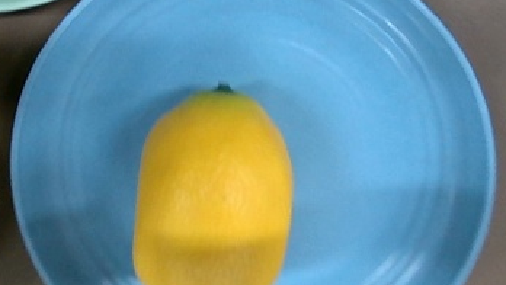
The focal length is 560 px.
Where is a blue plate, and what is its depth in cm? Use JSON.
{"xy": [368, 87], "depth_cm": 23.1}
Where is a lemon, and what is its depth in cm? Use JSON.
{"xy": [213, 220], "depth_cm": 19.1}
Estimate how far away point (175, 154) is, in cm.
19.8
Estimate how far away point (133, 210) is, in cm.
25.2
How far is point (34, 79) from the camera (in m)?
0.220
